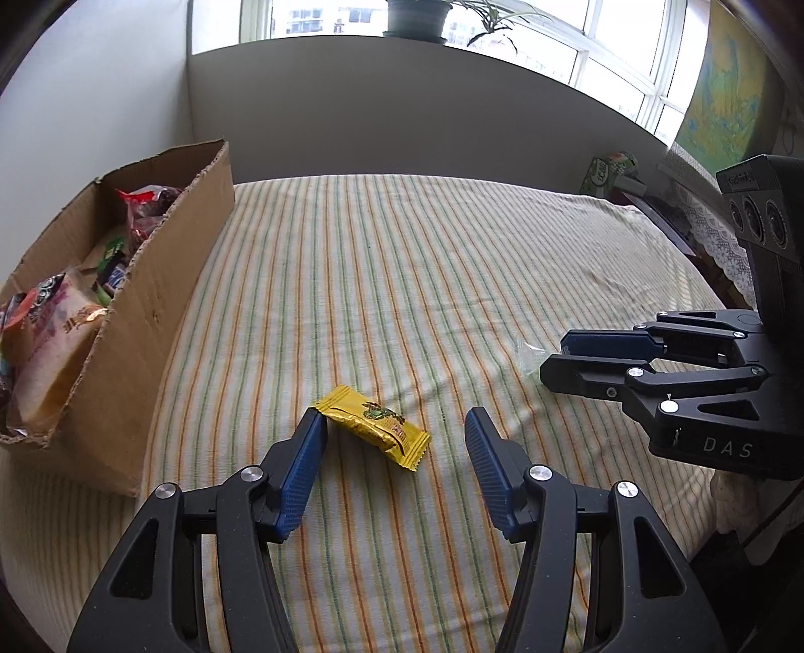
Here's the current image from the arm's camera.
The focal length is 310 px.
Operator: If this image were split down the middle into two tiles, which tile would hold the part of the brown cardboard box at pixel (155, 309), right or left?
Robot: Left
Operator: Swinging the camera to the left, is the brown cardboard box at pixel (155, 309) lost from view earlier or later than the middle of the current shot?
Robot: Later
